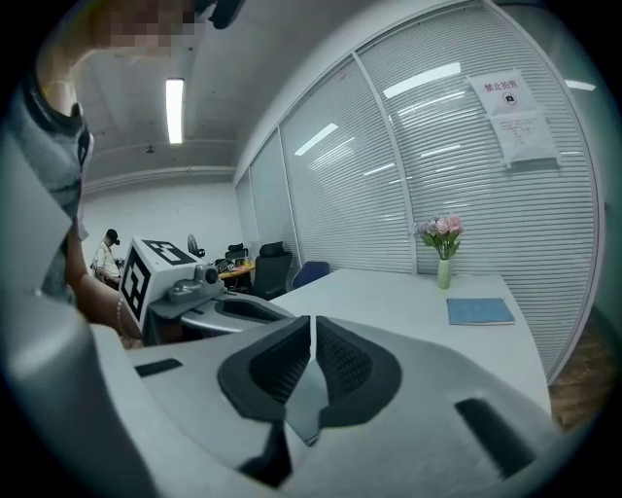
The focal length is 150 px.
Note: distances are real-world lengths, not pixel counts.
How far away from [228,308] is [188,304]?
0.129ft

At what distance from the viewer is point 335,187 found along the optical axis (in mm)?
1051

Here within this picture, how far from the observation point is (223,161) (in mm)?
2894

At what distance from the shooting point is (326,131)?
3.273 ft

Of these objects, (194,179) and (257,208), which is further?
(194,179)

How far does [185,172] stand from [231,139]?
51.23 inches

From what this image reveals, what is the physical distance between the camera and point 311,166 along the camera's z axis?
119.6cm

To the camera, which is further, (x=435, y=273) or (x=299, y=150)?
(x=299, y=150)

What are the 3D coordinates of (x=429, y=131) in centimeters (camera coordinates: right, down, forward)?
(59.2, -57.5, 51.6)

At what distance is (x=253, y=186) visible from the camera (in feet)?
7.342

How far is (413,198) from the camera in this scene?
0.677 metres

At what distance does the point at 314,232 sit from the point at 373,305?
0.902 m

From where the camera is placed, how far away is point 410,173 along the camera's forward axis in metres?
0.655

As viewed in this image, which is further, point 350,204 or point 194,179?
point 194,179

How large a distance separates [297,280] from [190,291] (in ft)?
4.007

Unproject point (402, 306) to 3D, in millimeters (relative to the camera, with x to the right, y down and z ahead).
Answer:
(330, 231, 467)

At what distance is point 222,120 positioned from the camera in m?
2.190

